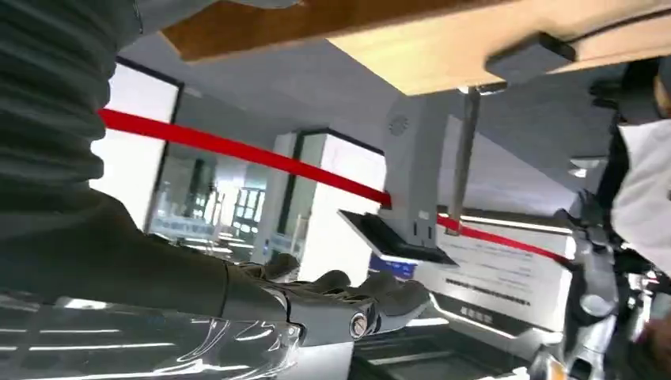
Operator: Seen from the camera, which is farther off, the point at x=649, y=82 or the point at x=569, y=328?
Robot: Probably the point at x=569, y=328.
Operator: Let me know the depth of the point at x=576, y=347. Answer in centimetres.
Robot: The point at x=576, y=347 sits about 142 centimeters away.
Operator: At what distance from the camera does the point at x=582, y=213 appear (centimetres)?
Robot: I'd estimate 152 centimeters.
